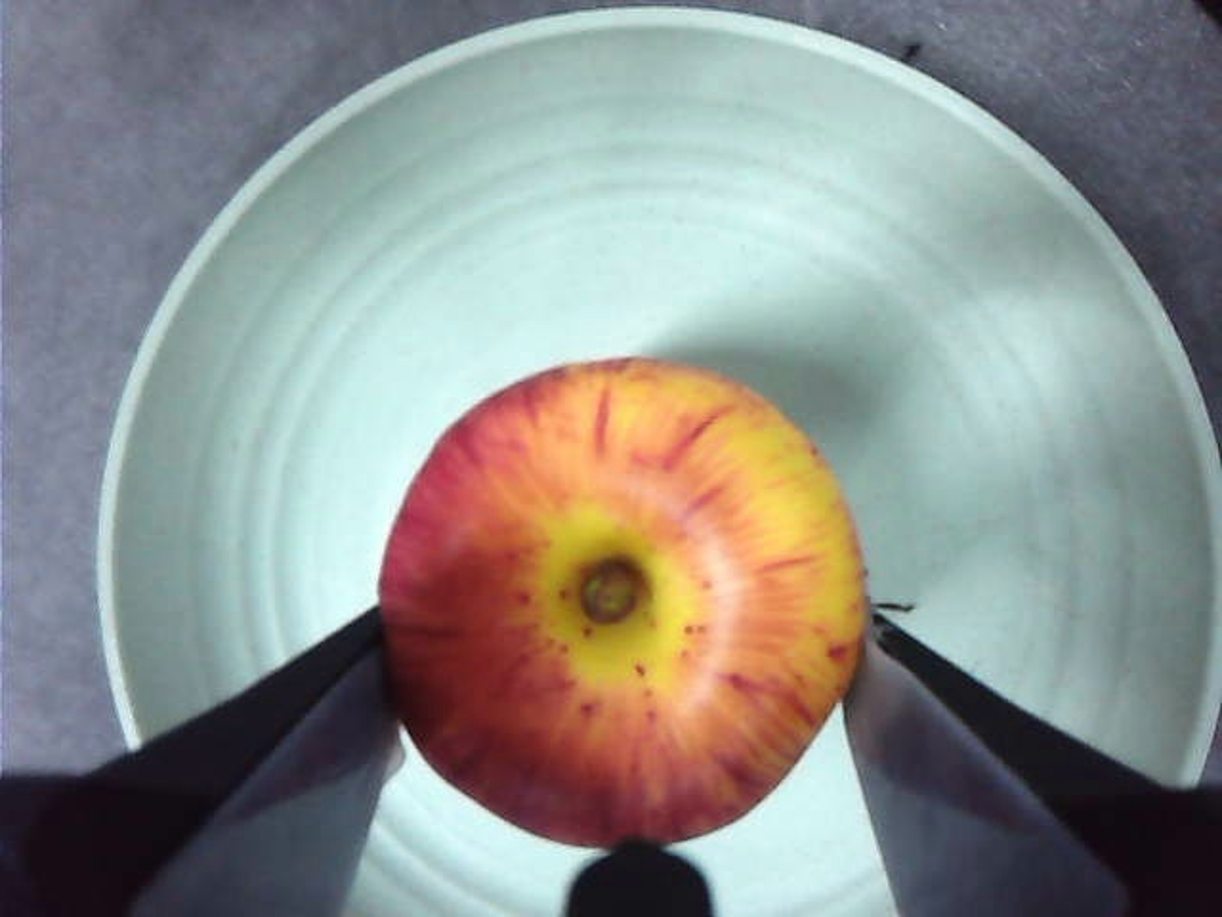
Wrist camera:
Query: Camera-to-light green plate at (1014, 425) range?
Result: Estimated at 161 mm.
